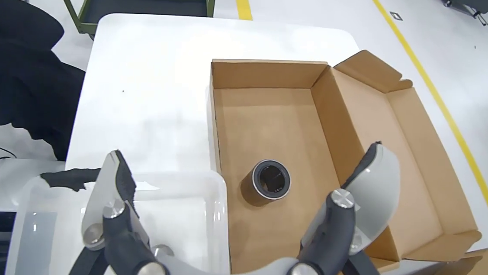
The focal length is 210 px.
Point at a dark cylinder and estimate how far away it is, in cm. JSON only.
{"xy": [274, 178], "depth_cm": 27.2}
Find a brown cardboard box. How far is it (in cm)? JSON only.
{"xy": [314, 117], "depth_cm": 38.5}
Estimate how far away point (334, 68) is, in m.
0.360
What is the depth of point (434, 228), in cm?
33.0
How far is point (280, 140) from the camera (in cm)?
35.4
